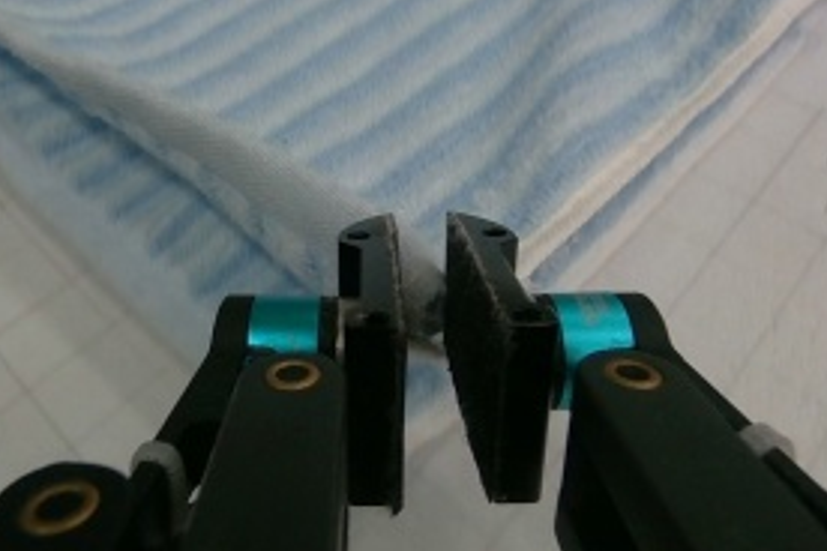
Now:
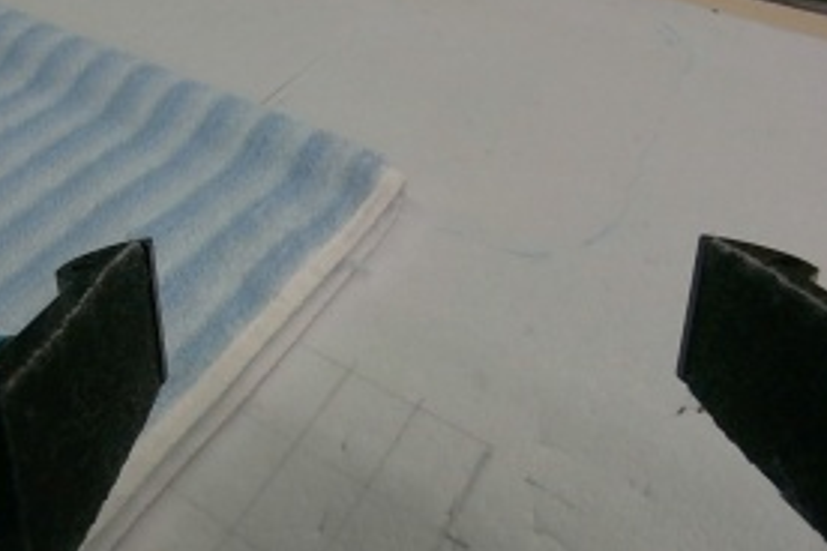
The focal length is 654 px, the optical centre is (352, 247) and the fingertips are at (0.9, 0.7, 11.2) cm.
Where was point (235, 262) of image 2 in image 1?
[703, 13]
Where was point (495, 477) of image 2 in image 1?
out of view
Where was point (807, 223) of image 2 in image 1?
out of view
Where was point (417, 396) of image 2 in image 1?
out of view
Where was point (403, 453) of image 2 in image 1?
out of view
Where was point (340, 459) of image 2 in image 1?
out of view
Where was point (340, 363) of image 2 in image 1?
[810, 106]
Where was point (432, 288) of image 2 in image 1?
out of view
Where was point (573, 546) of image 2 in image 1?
out of view
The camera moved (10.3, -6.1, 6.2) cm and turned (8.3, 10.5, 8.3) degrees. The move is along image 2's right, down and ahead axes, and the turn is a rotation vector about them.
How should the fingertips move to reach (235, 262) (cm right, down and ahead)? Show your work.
Match in image 1: (703, 13)
Lens distortion: small
With the camera's turn undone = (703, 13) rotated by (-8.3, -10.5, -8.3) degrees = (524, 93)
Disparity in x = 524 - 235 = 289 px
Pixels from centre = 524 - 352 = 172 px
Depth = (focal length * move right - pixels from centre * move ahead) / disparity = (654 * 10.3 - 172 * 6.2) / 289 = (6736.2 - 1066.4) / 289 = 5669.8 / 289 = 19.6 cm
Right of the camera = (x - centre x) * depth / focal length = (235 - 352) * 19.6 / 654 = -3.5 cm
Down from the camera = (y - centre y) * depth / focal length = (262 - 247) * 19.6 / 654 = 0.4 cm
From the fingertips = (right, down, depth) - fingertips = (-3.5, 0.4, 19.6) - (0.9, 0.7, 11.2) = (-4.4, -0.3, 8.4) cm
Between the fingers? no
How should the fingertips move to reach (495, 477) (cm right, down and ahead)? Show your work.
Match in image 1: out of view, so can't triangulate
Depth by eye: about 14.8 cm
Right of the camera = (x - centre x) * depth / focal length = (495 - 352) * 14.8 / 654 = 3.2 cm
Down from the camera = (y - centre y) * depth / focal length = (477 - 247) * 14.8 / 654 = 5.2 cm
From the fingertips = (right, down, depth) - fingertips = (3.2, 5.2, 14.8) - (0.9, 0.7, 11.2) = (2.3, 4.5, 3.6) cm
Between the fingers? no
